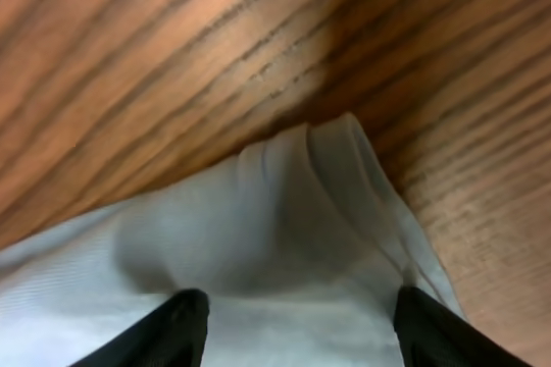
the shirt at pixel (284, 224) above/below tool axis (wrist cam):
up 24 millimeters
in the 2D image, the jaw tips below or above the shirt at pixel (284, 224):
below
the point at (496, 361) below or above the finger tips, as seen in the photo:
below
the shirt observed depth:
88 millimeters
